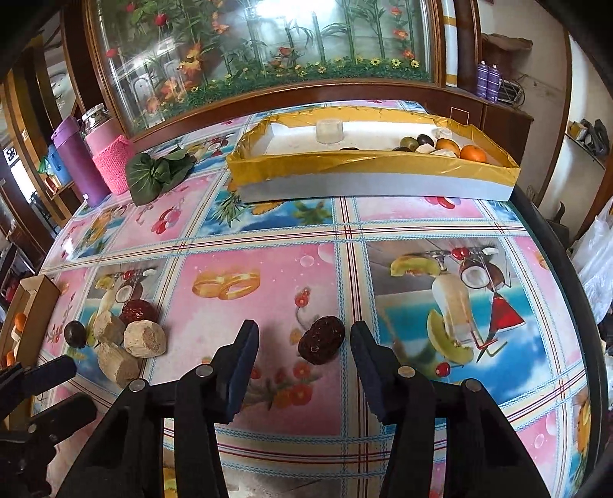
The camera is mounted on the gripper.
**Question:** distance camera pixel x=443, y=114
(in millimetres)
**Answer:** 875 millimetres.

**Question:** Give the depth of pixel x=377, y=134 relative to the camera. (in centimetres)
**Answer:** 28.1 centimetres.

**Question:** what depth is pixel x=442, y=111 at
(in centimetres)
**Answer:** 86.3 centimetres.

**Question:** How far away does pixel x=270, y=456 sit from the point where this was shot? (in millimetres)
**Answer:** 88 millimetres.

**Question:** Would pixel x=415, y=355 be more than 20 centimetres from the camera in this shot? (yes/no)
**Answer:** No.

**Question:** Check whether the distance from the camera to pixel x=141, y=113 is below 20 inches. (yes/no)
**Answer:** No.

